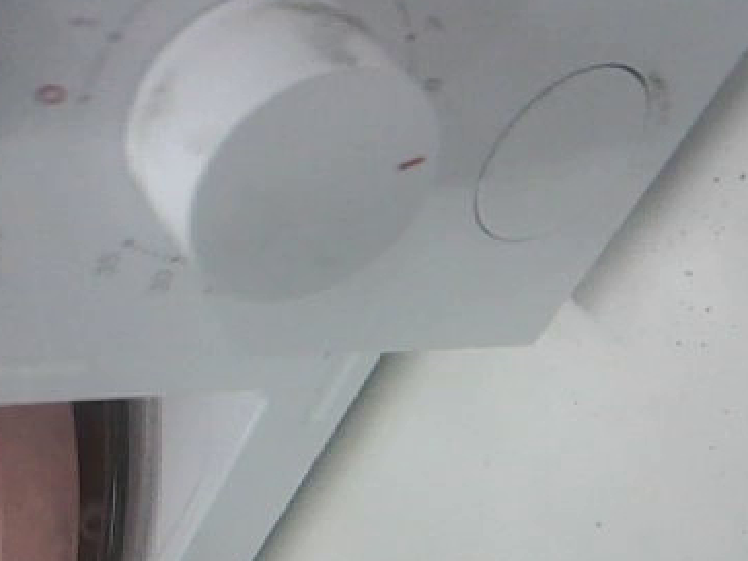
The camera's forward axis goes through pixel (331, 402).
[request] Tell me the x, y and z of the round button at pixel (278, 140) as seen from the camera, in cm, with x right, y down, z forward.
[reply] (-0.6, -2.9, 11.7)
